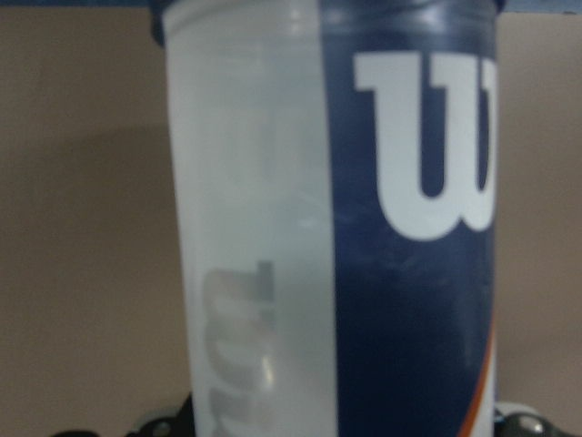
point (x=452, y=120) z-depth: 8.8 inches.
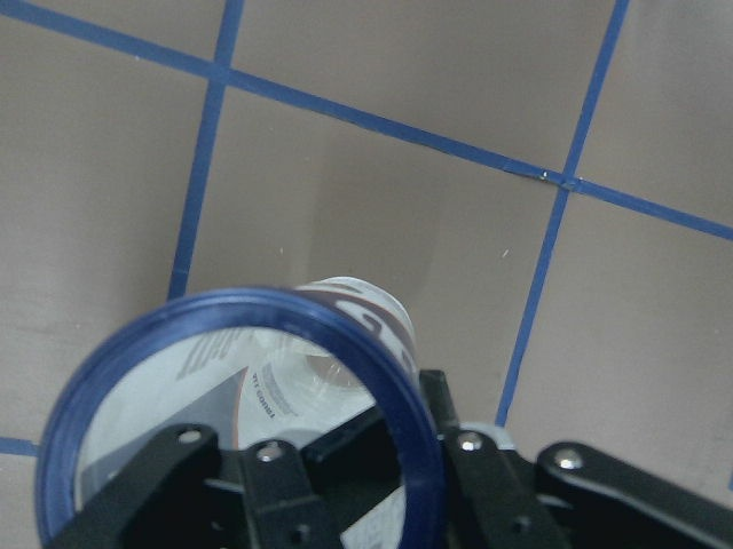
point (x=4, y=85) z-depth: 11.1 inches.
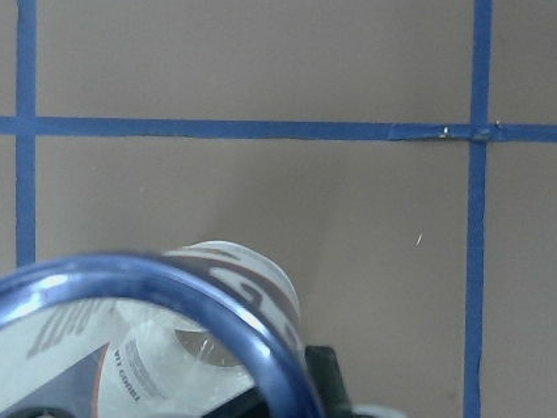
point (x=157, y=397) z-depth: 7.1 inches.
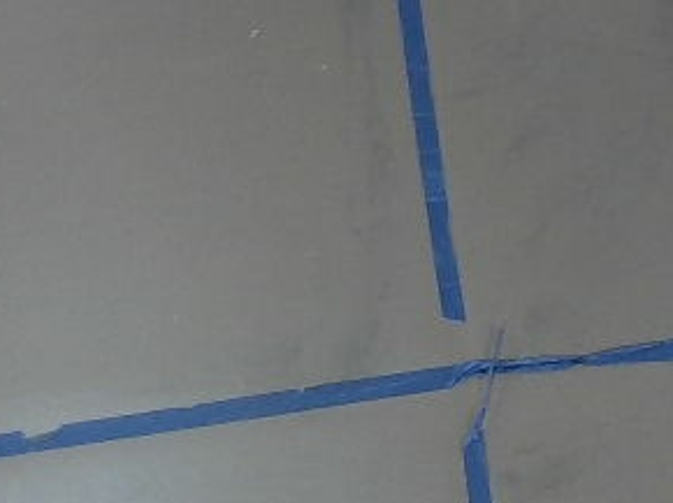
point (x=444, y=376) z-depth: 18.2 inches.
